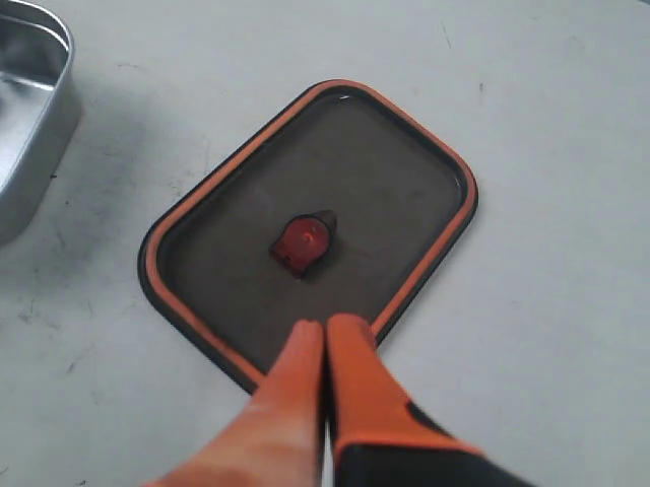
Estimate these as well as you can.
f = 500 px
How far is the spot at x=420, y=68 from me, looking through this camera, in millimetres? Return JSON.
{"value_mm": 427}
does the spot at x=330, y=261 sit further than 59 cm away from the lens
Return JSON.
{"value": false}
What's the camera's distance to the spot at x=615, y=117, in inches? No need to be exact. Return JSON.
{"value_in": 18}
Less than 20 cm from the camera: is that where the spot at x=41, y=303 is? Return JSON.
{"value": false}
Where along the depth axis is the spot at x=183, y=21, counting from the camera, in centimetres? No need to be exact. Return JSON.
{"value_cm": 40}
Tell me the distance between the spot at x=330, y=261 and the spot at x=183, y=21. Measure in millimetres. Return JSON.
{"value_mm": 228}
